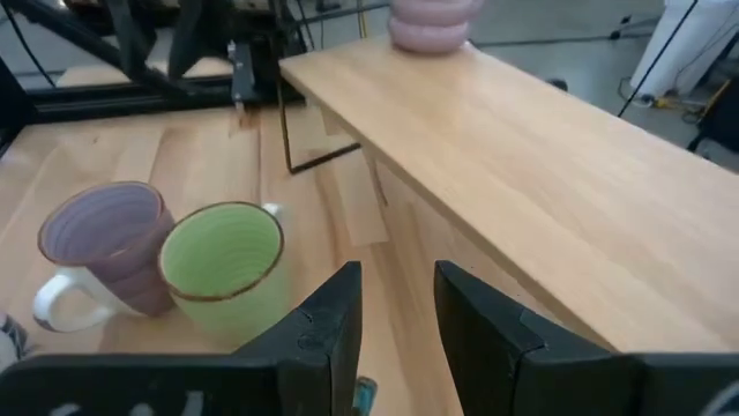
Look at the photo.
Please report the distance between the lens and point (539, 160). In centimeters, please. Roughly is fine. Depth: 28 cm.
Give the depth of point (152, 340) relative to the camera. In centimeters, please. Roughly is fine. Looks like 32 cm.
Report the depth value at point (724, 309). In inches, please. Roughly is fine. I'd estimate 8 in.
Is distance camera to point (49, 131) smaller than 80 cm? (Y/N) Y
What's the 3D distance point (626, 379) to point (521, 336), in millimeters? Just about 25 mm.
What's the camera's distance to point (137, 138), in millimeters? Roughly 526 mm.
